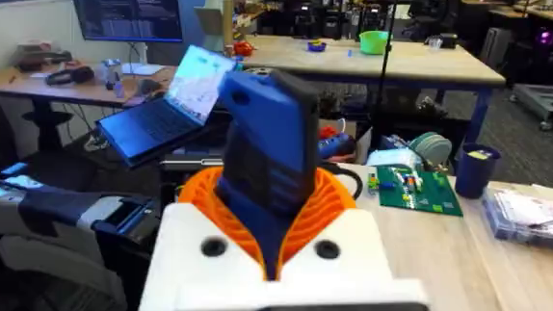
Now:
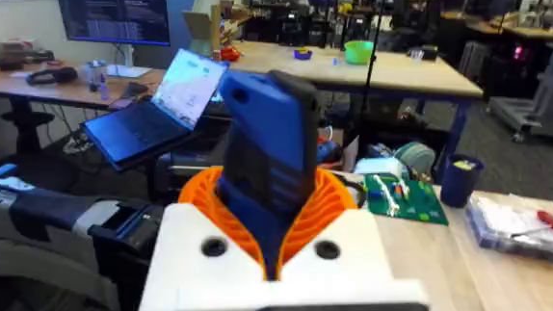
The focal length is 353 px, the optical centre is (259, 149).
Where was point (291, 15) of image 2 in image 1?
[304, 8]
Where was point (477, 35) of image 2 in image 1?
[500, 20]
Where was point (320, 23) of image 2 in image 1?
[335, 14]
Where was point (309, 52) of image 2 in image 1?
[323, 44]
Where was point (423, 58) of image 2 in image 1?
[441, 46]
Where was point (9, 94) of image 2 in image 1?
[29, 95]
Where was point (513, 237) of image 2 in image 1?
[531, 228]
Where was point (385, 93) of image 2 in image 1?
[402, 84]
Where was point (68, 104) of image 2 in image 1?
[86, 103]
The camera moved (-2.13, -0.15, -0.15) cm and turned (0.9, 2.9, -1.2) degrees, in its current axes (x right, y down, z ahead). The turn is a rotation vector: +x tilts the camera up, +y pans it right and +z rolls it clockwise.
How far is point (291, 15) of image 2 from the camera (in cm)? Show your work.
In image 1: (304, 8)
Lens distortion: small
With the camera's turn undone = (304, 8) rotated by (-0.9, -2.9, 1.2) degrees = (289, 16)
Shift in x = 289 - 291 = -2 px, too small to triangulate
Estimated depth: about 301.2 cm
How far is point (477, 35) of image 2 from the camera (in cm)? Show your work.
In image 1: (500, 20)
Lens distortion: small
With the camera's turn undone = (500, 20) rotated by (-0.9, -2.9, 1.2) degrees = (476, 35)
Shift in x = 476 - 477 = -1 px, too small to triangulate
Estimated depth: about 551.9 cm
